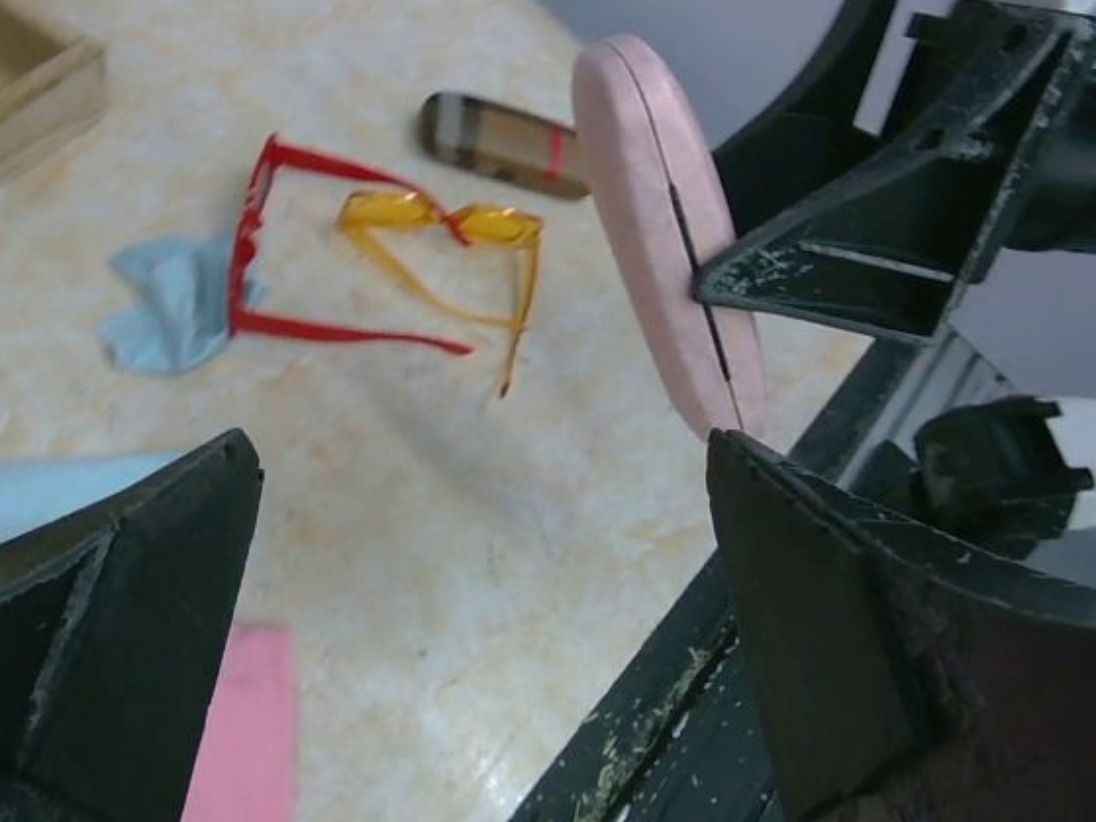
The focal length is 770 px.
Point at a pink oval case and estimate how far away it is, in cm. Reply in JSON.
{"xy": [653, 179], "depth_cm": 23.4}
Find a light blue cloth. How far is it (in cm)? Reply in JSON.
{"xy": [175, 330], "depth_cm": 42.7}
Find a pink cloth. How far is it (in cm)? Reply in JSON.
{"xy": [244, 771], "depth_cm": 32.6}
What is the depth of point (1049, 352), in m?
0.704
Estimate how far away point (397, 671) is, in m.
0.389
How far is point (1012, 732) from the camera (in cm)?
6.3
